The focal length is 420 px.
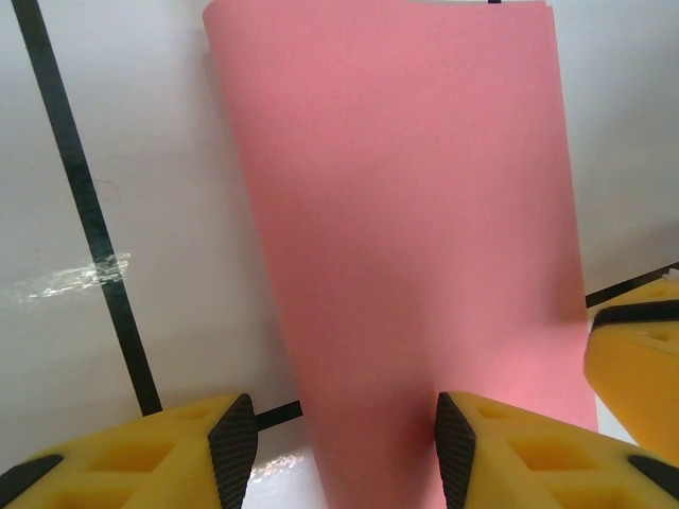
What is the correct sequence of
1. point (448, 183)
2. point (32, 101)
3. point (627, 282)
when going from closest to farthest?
point (32, 101), point (448, 183), point (627, 282)

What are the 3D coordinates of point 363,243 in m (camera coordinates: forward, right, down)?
(0.088, 0.005, -0.003)

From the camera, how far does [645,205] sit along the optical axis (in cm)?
12.6

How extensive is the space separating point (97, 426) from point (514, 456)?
0.256 ft

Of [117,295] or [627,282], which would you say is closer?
[117,295]

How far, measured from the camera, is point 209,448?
6.9 cm

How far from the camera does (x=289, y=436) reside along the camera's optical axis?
0.097 m

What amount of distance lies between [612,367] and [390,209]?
6.2 cm

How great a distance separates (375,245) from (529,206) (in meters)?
0.046

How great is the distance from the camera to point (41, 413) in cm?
8.0

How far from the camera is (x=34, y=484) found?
56mm

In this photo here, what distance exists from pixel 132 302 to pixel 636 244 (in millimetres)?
140

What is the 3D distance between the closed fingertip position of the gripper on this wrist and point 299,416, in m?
0.011

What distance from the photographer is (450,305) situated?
0.098 meters

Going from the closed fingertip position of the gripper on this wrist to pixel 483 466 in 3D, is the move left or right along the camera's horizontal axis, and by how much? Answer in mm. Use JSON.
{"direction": "right", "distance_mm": 22}

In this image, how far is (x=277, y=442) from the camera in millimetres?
96

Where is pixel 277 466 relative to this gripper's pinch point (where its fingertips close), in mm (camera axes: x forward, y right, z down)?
(3, -15, 14)

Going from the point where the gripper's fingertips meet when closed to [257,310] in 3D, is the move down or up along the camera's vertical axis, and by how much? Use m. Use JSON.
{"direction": "up", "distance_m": 0.023}

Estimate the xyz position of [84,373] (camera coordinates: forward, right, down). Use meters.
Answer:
(0.082, -0.050, 0.023)

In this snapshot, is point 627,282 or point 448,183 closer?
point 448,183

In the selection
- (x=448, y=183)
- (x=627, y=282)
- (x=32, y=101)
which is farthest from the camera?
(x=627, y=282)

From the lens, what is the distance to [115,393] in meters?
0.084

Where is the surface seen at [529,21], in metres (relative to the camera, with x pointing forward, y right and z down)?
(0.103, 0.048, -0.058)

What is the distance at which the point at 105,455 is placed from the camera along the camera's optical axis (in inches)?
2.56

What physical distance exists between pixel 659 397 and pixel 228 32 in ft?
0.356
